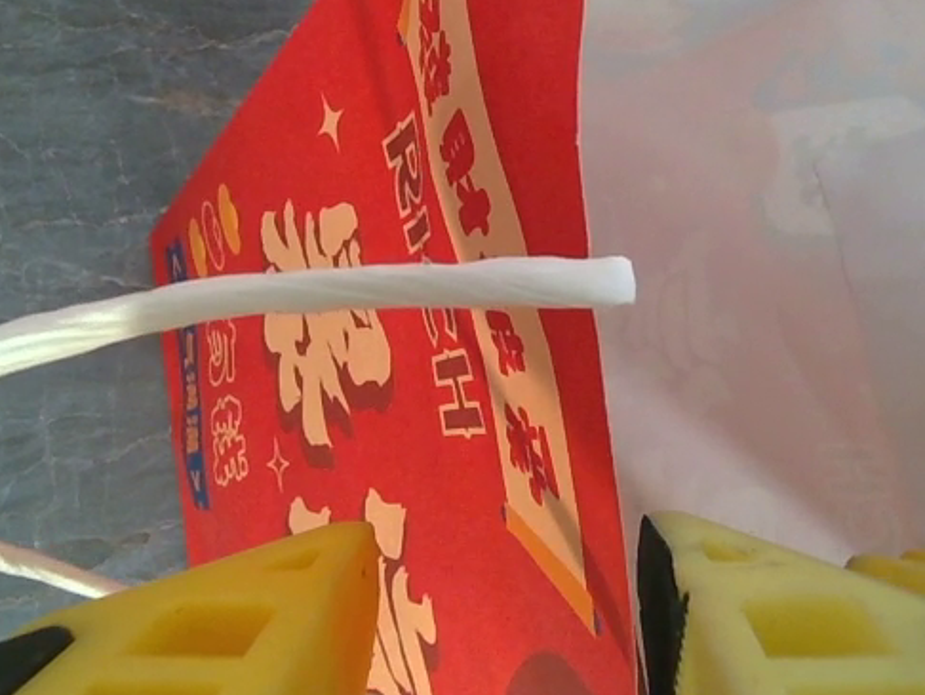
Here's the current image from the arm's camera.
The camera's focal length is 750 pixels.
end effector tip to the paper bag at (x=457, y=46) distance (cm): 6.9
